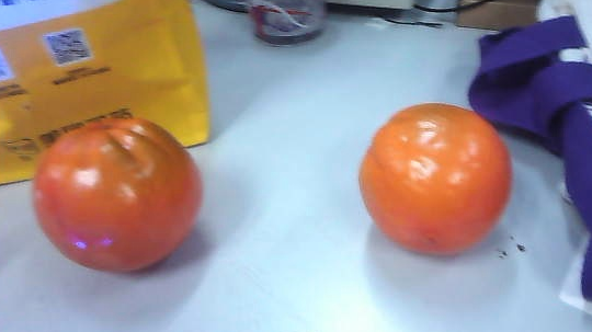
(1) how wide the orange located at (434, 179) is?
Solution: 7.0 cm.
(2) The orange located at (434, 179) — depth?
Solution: 22.5 cm.
